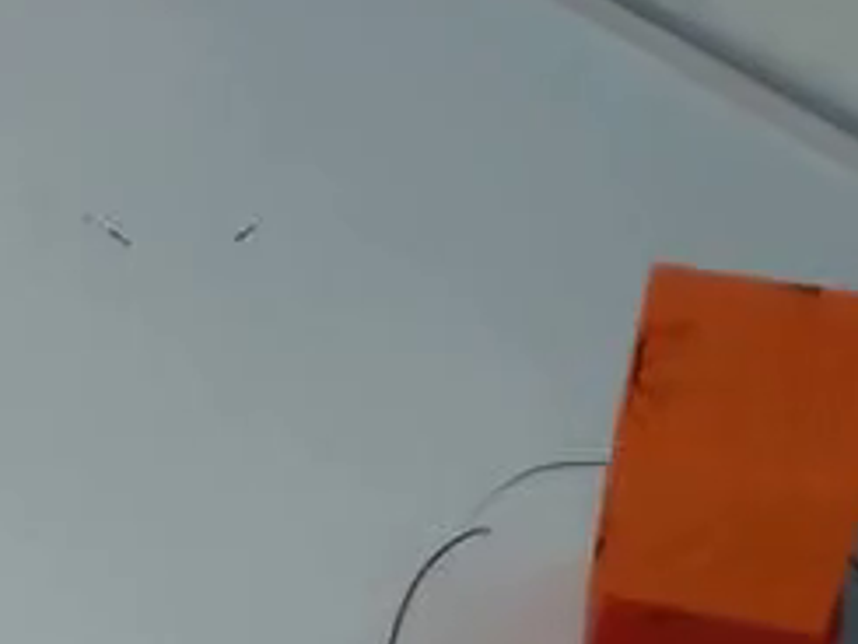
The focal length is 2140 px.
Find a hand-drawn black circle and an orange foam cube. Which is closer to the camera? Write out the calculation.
Hand-drawn black circle: at (478, 530), depth ≈ 52.9 cm
Orange foam cube: at (740, 477), depth ≈ 41.5 cm
Comparison: 41.5 < 52.9
Answer: orange foam cube
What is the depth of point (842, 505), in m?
0.41
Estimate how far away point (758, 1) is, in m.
0.65
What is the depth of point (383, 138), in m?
0.62
